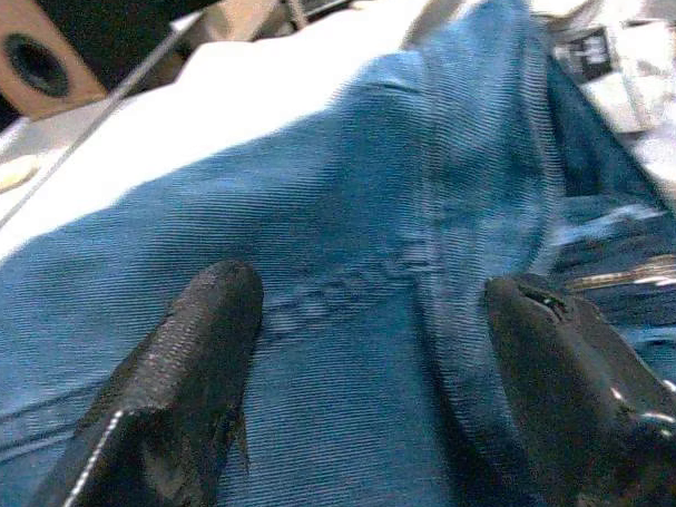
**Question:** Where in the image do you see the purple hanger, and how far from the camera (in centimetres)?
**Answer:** No purple hanger in view, so I can't say.

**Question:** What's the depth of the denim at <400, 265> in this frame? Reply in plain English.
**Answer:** 11.3 centimetres, roughly.

